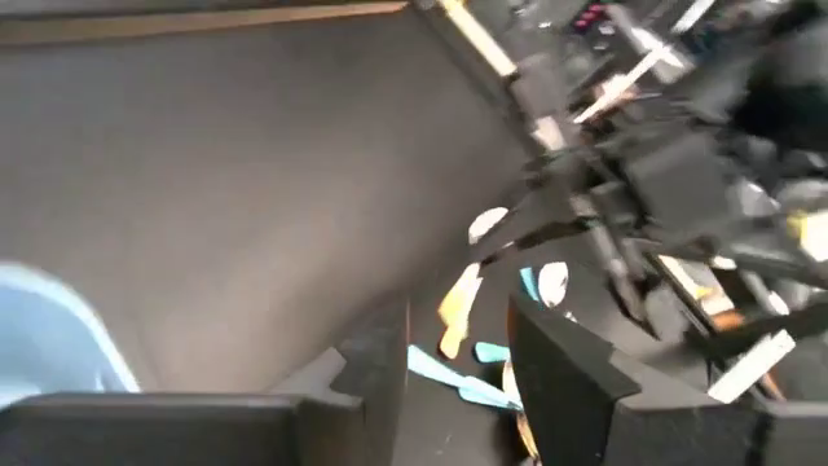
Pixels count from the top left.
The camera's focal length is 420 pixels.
In the photo, does the light blue bin near <58, 351> appear to the left of the hand? Return JSON.
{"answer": true}
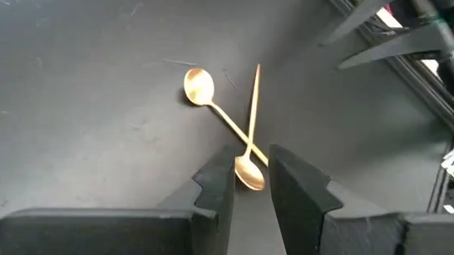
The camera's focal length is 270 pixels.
In the photo, does the thin gold handle near <212, 105> appear to the left of the hand? Return JSON.
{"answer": true}
